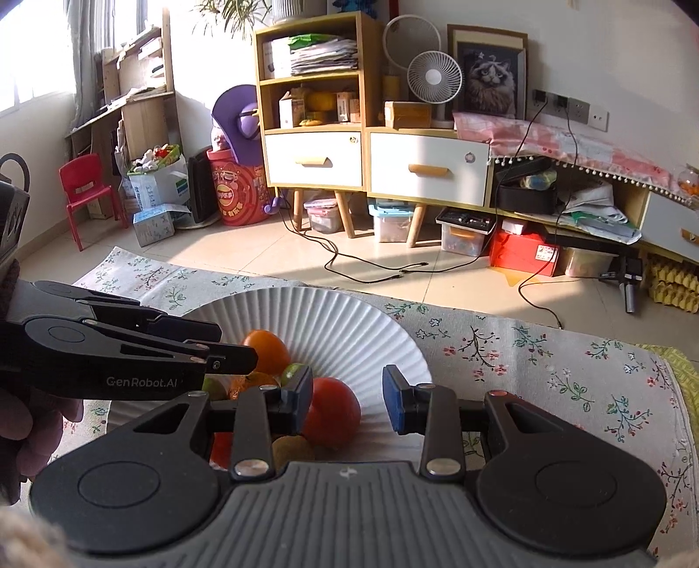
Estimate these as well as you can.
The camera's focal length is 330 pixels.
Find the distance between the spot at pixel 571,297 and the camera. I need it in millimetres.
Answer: 819
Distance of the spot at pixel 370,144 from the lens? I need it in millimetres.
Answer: 903
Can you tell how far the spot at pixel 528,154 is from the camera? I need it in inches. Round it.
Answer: 29
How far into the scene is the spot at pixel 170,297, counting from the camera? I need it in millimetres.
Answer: 327
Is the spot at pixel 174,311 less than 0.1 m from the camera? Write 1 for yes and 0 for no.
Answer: 0
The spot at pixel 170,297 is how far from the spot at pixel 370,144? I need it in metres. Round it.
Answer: 0.78
